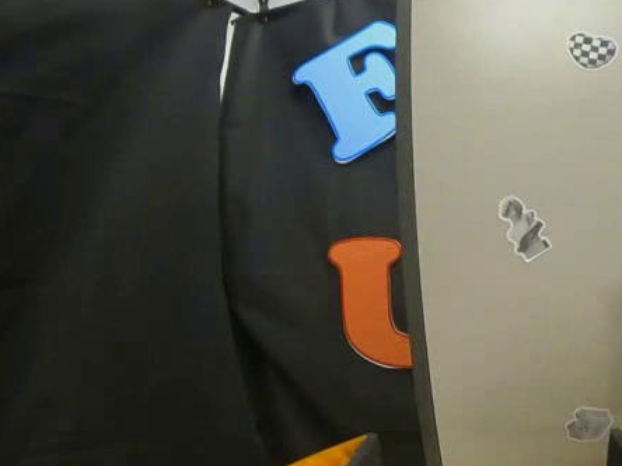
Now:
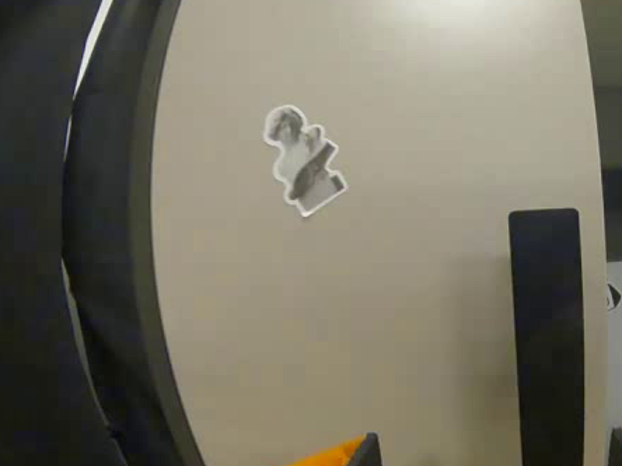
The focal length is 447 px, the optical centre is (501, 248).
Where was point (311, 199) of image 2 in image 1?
[530, 252]
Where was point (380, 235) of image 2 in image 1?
[570, 272]
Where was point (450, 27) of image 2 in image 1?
[604, 149]
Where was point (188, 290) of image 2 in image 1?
[446, 303]
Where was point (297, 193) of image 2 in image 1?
[522, 249]
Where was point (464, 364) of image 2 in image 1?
[612, 342]
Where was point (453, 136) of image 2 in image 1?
[609, 218]
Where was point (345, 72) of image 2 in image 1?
[545, 177]
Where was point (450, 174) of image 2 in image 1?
[608, 239]
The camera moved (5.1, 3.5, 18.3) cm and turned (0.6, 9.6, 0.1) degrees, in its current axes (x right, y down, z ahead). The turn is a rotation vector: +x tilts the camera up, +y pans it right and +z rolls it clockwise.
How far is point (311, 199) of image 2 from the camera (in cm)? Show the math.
Same point in image 1: (530, 252)
Lens distortion: too large to triangulate
Estimated depth ≈ 19.9 cm
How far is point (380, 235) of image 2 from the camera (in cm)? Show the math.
Same point in image 1: (570, 272)
Lens distortion: small
Corrected for the turn = (570, 272) rotated by (-0.6, -9.6, -0.1) degrees = (495, 276)
Parallax in x = 495 - 380 = 115 px
Pixels from centre = 495 - 501 = -6 px
Depth = (focal length · move right - pixels from centre · move ahead) / parallax = (447 · 5.1 - (-6) · 18.3) / 115 = (2279.7 - (-109.8)) / 115 = 2389.5 / 115 = 20.8 cm
